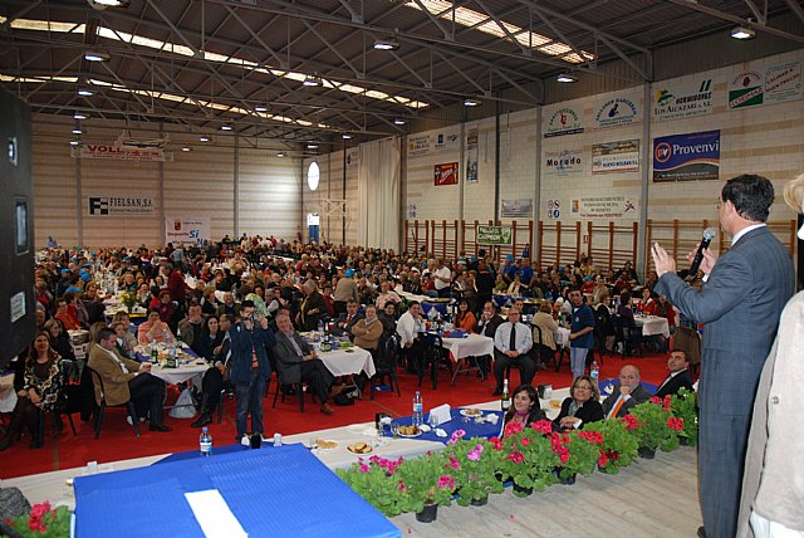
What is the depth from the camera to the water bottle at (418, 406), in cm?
557.8
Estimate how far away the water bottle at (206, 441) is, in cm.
453.1
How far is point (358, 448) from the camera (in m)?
4.670
